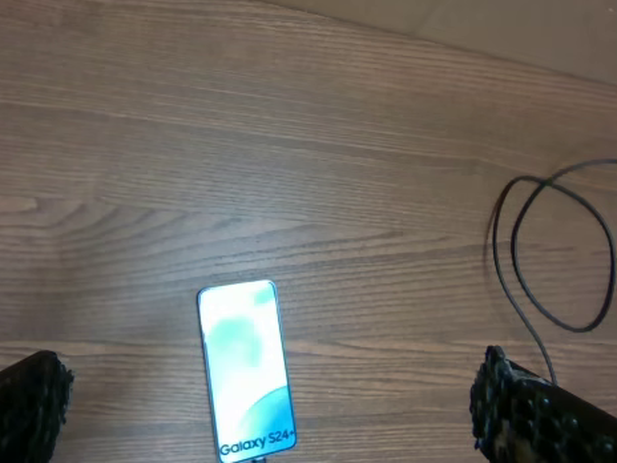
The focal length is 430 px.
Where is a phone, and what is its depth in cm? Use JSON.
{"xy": [238, 308], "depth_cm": 41.3}
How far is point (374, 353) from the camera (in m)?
0.454
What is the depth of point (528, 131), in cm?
58.5
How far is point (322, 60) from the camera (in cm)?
50.6
